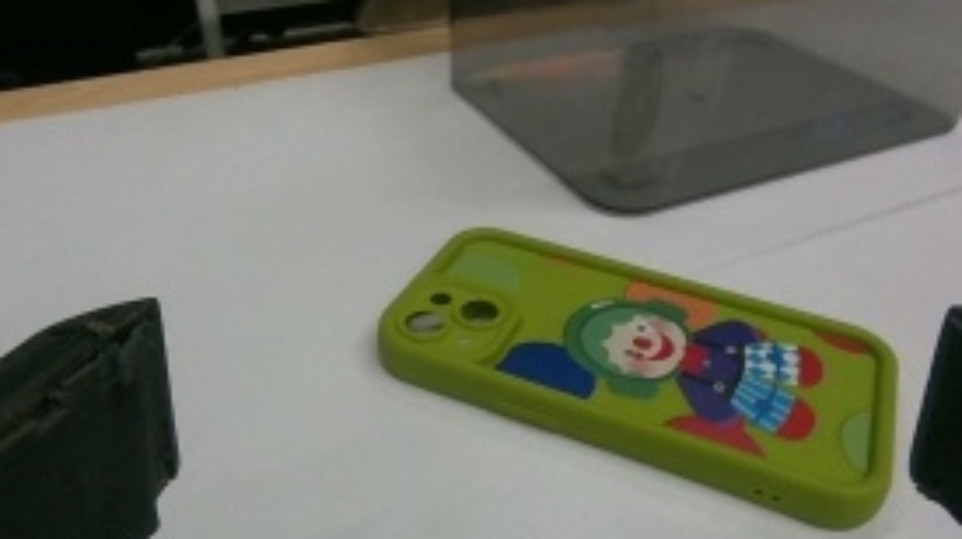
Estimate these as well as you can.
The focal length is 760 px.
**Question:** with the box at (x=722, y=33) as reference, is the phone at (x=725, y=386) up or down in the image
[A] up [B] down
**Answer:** [B]

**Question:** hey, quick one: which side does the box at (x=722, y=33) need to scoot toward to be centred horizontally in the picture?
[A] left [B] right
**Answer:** [A]

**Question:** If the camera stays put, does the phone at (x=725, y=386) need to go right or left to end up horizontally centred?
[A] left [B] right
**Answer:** [A]

